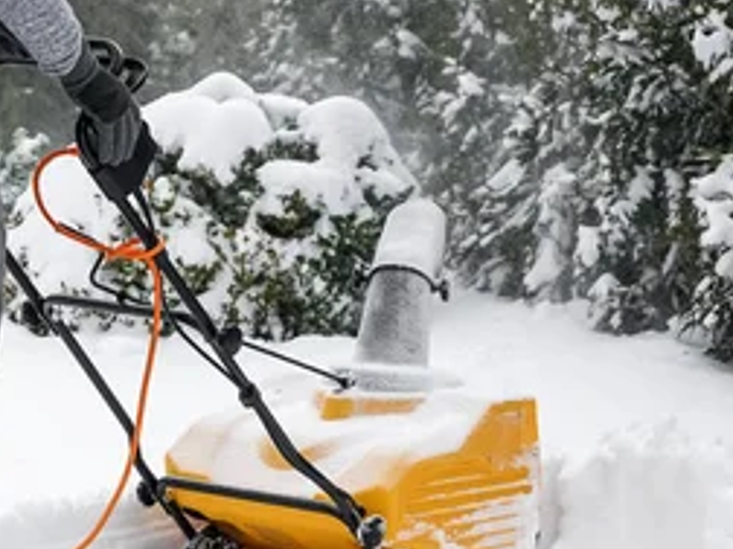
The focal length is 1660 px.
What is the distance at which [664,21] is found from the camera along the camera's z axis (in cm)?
646

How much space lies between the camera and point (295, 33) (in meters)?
11.3

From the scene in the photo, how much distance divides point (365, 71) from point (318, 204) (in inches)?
140

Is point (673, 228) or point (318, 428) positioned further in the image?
point (673, 228)

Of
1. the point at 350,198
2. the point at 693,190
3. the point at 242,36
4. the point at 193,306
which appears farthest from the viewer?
the point at 242,36

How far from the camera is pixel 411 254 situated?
4.36 metres

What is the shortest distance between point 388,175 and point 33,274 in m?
1.58

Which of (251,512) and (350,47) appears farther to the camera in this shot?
(350,47)

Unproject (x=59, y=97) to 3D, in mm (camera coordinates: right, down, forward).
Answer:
(-2597, -1501, 14012)

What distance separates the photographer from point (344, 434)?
4.07 metres

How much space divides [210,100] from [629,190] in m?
1.90

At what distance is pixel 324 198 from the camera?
273 inches

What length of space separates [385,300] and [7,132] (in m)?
9.39

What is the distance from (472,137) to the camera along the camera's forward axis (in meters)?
8.89

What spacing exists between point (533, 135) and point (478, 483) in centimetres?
398

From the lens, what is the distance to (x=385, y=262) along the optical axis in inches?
172

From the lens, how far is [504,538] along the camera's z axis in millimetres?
4114

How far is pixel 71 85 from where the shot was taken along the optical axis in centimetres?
326

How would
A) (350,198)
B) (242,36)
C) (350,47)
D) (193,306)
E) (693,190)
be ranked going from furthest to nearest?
(242,36), (350,47), (350,198), (693,190), (193,306)

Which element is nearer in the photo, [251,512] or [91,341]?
[251,512]

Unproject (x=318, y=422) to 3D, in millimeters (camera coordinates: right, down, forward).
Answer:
(-120, 371, 4146)

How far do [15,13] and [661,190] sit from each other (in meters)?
4.27

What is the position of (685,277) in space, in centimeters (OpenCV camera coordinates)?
(130, 1, 680)
